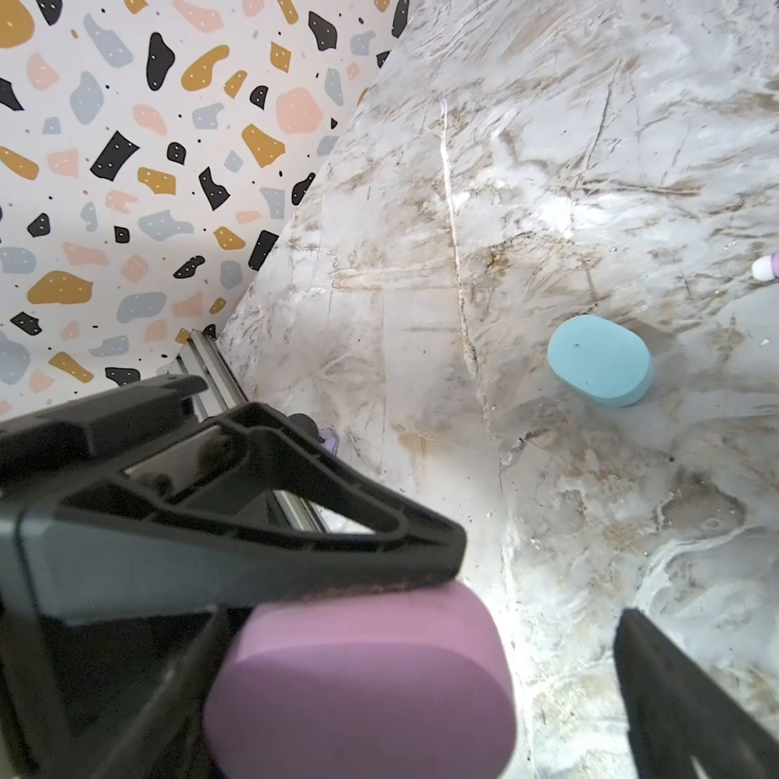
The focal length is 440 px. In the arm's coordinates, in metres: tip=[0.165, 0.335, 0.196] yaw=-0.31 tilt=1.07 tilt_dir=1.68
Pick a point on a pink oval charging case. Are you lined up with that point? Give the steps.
Pink oval charging case: pixel (362, 680)
Where the gripper would land if lowered straight down: (417, 634)
Gap right in the picture ≈ 0.002 m
Gap up in the picture ≈ -0.007 m
Picture right, in the arm's axes = (cos(yaw), sin(yaw)) = (cos(-0.31), sin(-0.31)) = (0.952, -0.305)
Picture up, in the arm's axes = (-sin(yaw), cos(yaw)) = (0.305, 0.952)
Move = gap right · picture right + gap up · picture up = 0.002 · (0.952, -0.305) + (-0.007) · (0.305, 0.952) = (0.000, -0.007) m
New position = tip + move = (0.165, 0.335) + (0.000, -0.007) = (0.165, 0.328) m
Length of the move = √(0.000² + (-0.007)²) = 0.007 m
Lined up (within 0.02 m)? 0.007 < 0.02, so yes
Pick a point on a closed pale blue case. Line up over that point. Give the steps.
Closed pale blue case: pixel (599, 361)
Where the gripper would land if lowered straight down: (417, 634)
Gap right in the picture ≈ 0.019 m
Gap up in the picture ≈ 0.122 m
Picture right, in the arm's axes = (cos(yaw), sin(yaw)) = (cos(-0.31), sin(-0.31)) = (0.952, -0.305)
Picture up, in the arm's axes = (-sin(yaw), cos(yaw)) = (0.305, 0.952)
Move = gap right · picture right + gap up · picture up = 0.019 · (0.952, -0.305) + 0.122 · (0.305, 0.952) = (0.055, 0.110) m
New position = tip + move = (0.165, 0.335) + (0.055, 0.110) = (0.220, 0.445) m
Length of the move = √(0.055² + 0.110²) = 0.123 m
Lined up before moving (within 0.02 m)? 0.123 ≥ 0.02, so no
